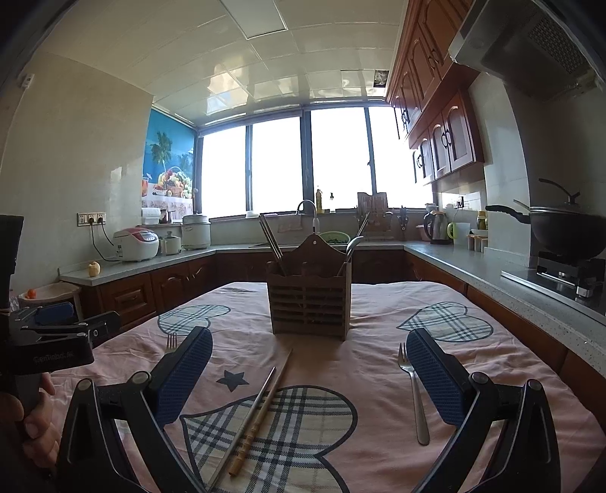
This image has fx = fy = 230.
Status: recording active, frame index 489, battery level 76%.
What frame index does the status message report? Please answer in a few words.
Frame index 489
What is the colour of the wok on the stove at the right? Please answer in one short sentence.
The wok is black.
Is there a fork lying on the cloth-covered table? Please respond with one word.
Yes
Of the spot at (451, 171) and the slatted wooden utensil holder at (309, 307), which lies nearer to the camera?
the slatted wooden utensil holder at (309, 307)
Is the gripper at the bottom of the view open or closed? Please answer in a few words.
The gripper is open.
